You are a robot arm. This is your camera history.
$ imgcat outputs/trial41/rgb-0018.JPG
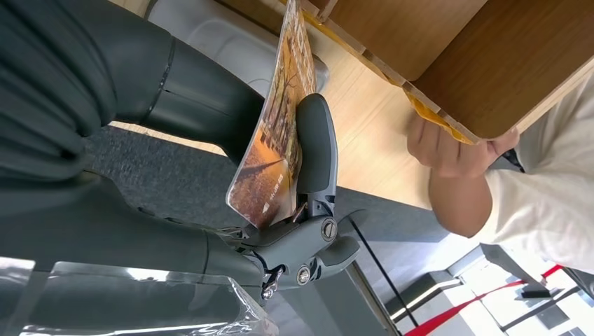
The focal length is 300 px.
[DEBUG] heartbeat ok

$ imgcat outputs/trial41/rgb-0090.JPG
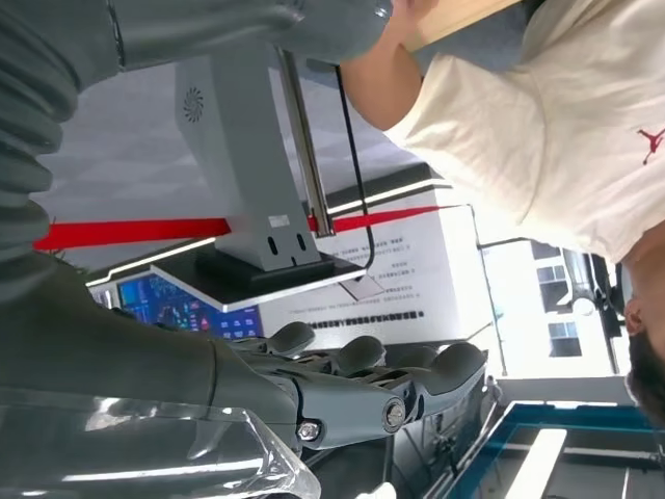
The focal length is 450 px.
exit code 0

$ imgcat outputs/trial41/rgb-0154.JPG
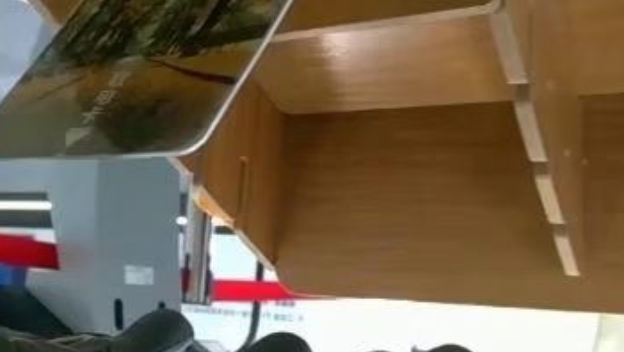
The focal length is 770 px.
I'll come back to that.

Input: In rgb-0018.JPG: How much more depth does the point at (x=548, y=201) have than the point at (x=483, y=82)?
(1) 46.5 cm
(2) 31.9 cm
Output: 2
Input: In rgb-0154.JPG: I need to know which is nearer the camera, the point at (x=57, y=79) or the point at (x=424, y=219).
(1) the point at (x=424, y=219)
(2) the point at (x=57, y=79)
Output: 2
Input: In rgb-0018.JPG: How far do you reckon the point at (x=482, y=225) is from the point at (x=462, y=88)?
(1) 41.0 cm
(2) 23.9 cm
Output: 1
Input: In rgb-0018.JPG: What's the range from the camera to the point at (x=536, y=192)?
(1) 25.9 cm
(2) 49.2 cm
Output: 2
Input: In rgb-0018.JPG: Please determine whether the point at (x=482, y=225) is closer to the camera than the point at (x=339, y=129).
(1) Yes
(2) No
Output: 2
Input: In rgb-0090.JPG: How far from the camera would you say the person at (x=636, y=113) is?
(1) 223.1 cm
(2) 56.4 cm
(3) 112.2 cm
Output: 2
